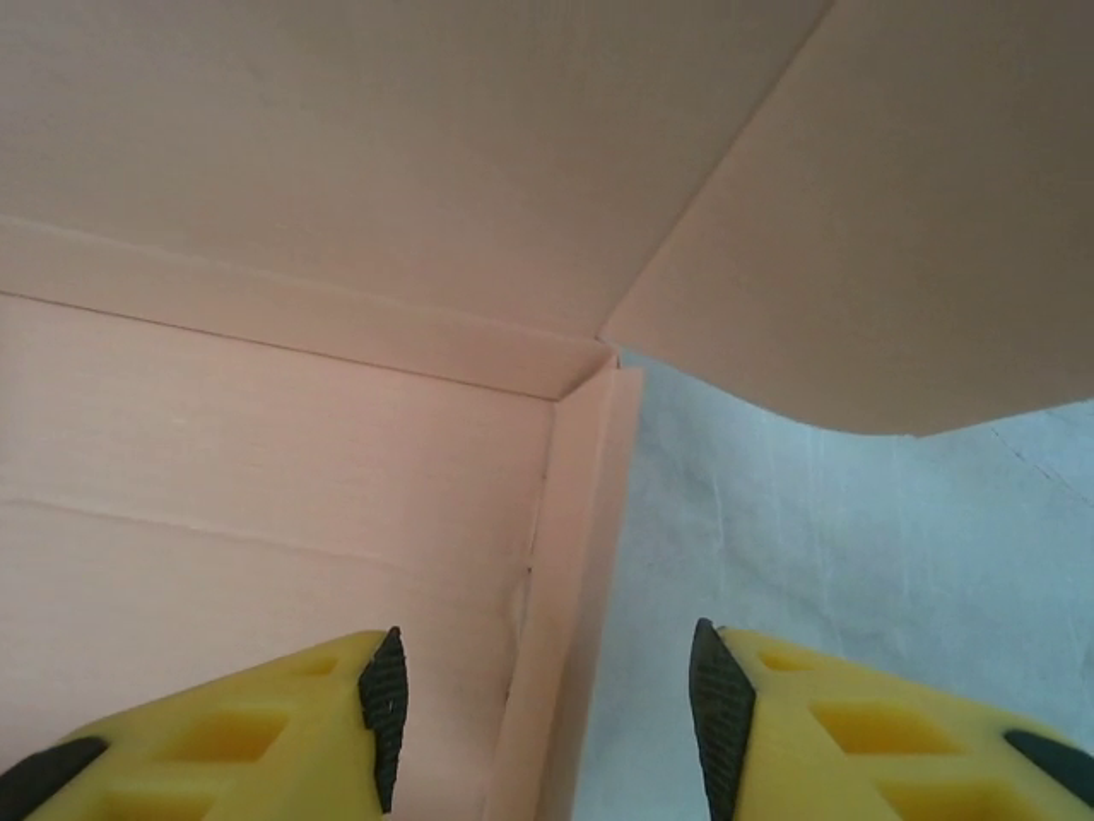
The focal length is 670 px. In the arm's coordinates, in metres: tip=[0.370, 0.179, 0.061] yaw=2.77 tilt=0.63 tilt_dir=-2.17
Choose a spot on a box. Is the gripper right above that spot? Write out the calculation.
Box: pixel (276, 431)
Spot straight below the gripper: (510, 616)
Error right in the picture ≈ -0.049 m
Error up in the picture ≈ 0.039 m
Picture right, in the arm's axes = (cos(yaw), sin(yaw)) = (cos(2.77), sin(2.77)) = (-0.932, 0.363)
Picture up, in the arm's axes = (-sin(yaw), cos(yaw)) = (-0.363, -0.932)
Move = error right · picture right + error up · picture up = -0.049 · (-0.932, 0.363) + 0.039 · (-0.363, -0.932) = (0.032, -0.054) m
Goal = tip + move = (0.370, 0.179) + (0.032, -0.054) = (0.402, 0.125) m
Length of the move = √(0.032² + (-0.054)²) = 0.063 m
Lined up (within 0.02 m)? 0.063 ≥ 0.02, so no
